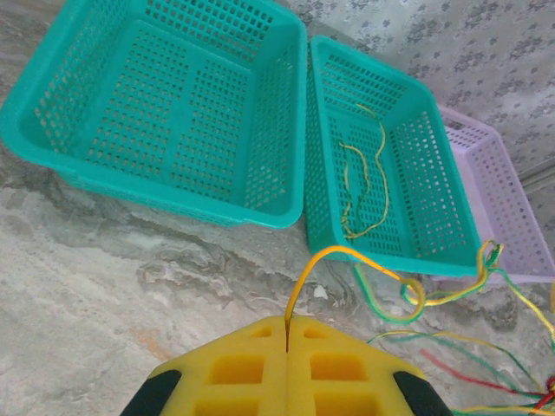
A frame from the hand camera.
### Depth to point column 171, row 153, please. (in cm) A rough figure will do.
Close to 42 cm.

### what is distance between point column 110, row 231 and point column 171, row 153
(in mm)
About 121 mm apart.

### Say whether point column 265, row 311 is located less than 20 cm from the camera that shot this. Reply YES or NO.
NO

